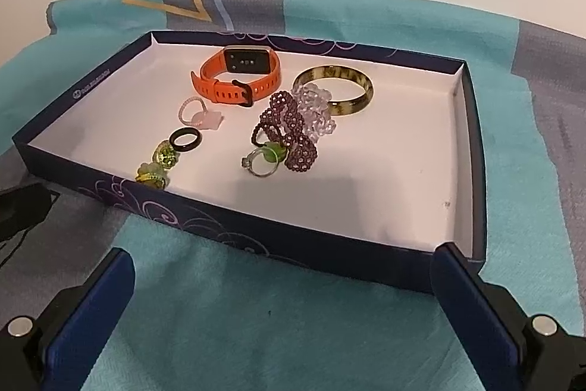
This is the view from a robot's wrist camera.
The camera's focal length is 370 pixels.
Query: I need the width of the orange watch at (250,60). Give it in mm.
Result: ~72 mm
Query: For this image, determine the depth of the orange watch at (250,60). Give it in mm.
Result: ~304 mm
